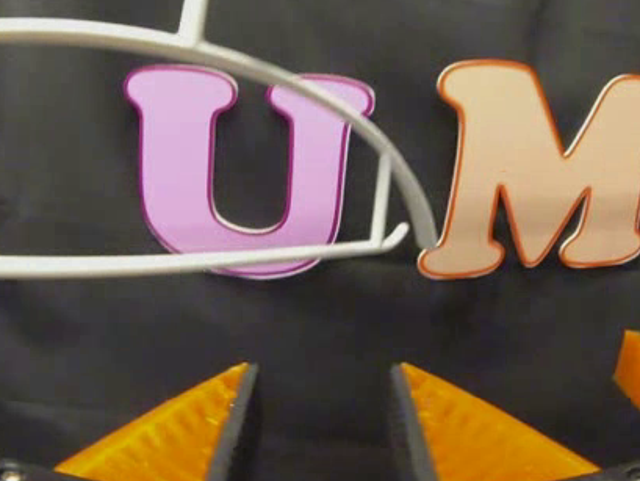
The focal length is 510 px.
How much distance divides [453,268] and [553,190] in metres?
0.160

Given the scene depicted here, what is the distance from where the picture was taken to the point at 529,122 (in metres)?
0.522

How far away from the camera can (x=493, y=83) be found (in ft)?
1.669

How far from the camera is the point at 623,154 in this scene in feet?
1.748

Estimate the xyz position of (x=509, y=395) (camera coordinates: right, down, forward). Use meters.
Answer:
(0.267, 0.267, 0.664)

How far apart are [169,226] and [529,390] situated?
564mm

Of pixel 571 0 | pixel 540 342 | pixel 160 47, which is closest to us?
pixel 160 47

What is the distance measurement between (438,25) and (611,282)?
0.453 meters

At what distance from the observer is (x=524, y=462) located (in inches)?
3.84

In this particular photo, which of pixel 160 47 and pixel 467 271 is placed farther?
pixel 467 271

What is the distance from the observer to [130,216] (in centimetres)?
61.6

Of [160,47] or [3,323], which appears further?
[3,323]

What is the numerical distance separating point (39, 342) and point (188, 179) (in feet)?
1.205

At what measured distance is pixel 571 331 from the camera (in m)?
0.633

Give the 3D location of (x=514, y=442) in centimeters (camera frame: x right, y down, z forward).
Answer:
(4.6, 5.9, 10.8)

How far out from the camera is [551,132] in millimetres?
526

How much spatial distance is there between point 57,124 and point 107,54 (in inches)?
4.96

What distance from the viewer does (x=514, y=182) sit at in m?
0.543

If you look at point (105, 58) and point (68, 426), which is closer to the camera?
point (105, 58)

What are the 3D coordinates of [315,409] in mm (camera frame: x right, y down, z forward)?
(-7, 272, 669)

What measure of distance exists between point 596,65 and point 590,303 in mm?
361

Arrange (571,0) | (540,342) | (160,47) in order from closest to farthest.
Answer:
1. (160,47)
2. (571,0)
3. (540,342)

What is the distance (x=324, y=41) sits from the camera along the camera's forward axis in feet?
1.738
